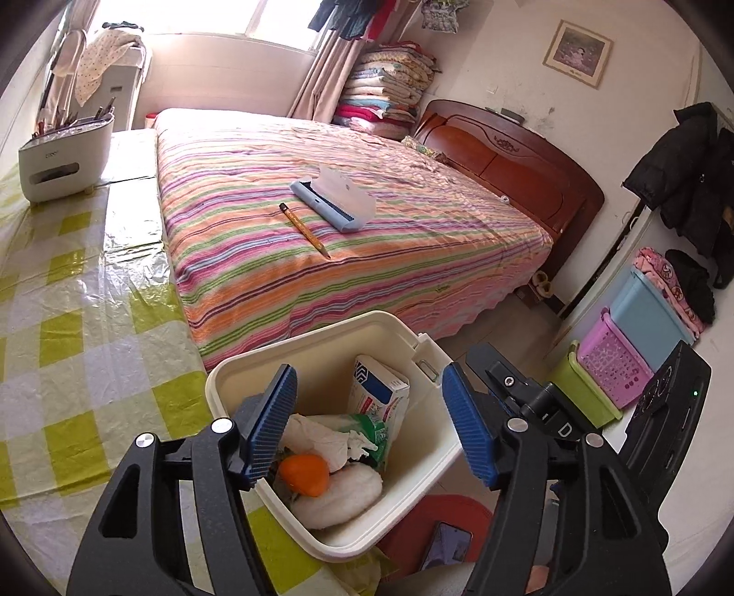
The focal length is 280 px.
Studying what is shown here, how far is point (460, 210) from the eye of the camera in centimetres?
86.4

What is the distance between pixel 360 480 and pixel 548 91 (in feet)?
8.394

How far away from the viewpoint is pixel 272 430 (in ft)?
0.269

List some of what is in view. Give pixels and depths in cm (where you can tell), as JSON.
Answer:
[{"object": "small carton", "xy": [379, 390], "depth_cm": 29.6}, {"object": "orange peel", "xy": [304, 473], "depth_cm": 19.1}, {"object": "counter", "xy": [92, 321]}, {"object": "blue case", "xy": [330, 206], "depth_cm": 44.9}, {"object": "green wrapper", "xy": [372, 431], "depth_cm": 27.2}, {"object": "striped bed", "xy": [413, 239], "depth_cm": 51.9}]

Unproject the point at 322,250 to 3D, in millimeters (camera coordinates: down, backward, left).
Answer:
(-67, -366, 61)

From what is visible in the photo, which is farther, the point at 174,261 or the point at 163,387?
the point at 174,261

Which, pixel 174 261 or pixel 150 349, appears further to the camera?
pixel 174 261

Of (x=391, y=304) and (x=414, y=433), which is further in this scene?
(x=391, y=304)

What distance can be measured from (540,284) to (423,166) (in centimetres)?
110.6

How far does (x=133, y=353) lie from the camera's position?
0.547 feet

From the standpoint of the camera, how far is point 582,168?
4.601ft

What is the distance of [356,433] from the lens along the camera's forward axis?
25.1 centimetres

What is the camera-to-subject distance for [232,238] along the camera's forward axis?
322 millimetres

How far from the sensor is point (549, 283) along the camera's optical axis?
5.513 feet

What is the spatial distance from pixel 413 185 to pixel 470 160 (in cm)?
140.3

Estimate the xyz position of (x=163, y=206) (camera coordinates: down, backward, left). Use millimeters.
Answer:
(-157, -360, 342)

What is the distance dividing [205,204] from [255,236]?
0.125 m

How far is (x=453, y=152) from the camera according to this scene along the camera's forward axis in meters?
1.989
